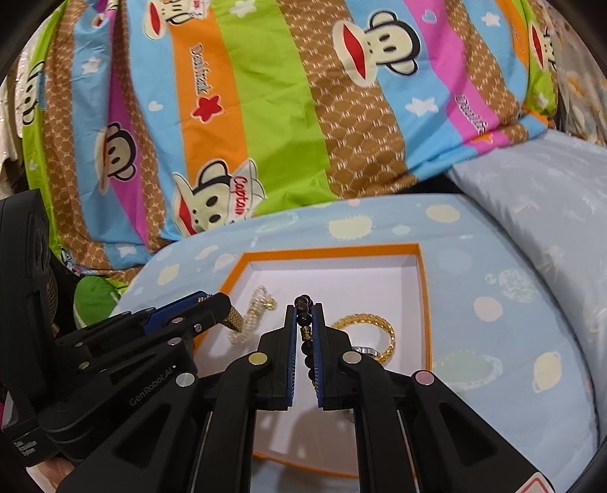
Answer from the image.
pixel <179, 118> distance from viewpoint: 39.1 centimetres
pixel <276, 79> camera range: 37.8 centimetres
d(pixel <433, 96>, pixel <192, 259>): 54.4 centimetres
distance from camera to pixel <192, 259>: 37.1 centimetres
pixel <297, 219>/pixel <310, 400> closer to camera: pixel <310, 400>
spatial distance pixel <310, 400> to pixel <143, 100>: 65.0 centimetres
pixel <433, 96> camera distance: 32.7 centimetres
